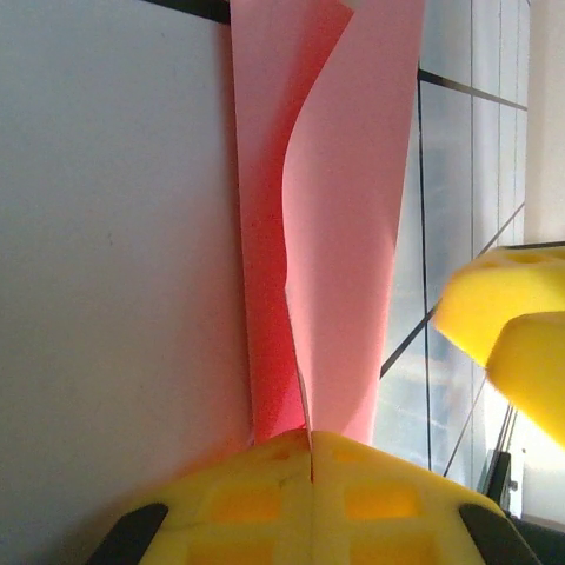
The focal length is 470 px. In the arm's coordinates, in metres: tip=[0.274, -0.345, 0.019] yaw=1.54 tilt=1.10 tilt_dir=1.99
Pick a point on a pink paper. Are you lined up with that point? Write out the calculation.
Pink paper: at (337, 236)
Spot straight below the gripper: (262, 444)
Offset right in the picture ≈ 0.027 m
Offset up in the picture ≈ 0.045 m
Picture right, in the arm's axes = (cos(yaw), sin(yaw)) = (cos(1.54), sin(1.54)) = (0.031, 1.000)
Picture up, in the arm's axes = (-sin(yaw), cos(yaw)) = (-1.000, 0.031)
Move = offset right × picture right + offset up × picture up = 0.027 × (0.031, 1.000) + 0.045 × (-1.000, 0.031) = (-0.044, 0.028) m
New position = tip + move = (0.274, -0.345) + (-0.044, 0.028) = (0.230, -0.317) m
Length of the move = √((-0.044)² + 0.028²) = 0.052 m
Lined up (within 0.02 m)? 0.052 ≥ 0.02, so no
